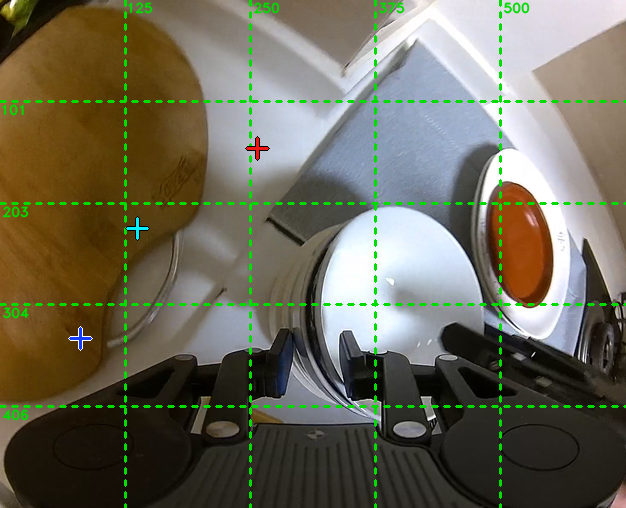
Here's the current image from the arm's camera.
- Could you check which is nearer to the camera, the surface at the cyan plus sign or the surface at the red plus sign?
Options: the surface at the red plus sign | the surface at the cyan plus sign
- the surface at the cyan plus sign
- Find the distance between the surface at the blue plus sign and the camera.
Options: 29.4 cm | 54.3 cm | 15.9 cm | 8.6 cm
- 15.9 cm
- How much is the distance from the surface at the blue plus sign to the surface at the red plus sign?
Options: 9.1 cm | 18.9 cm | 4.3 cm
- 18.9 cm
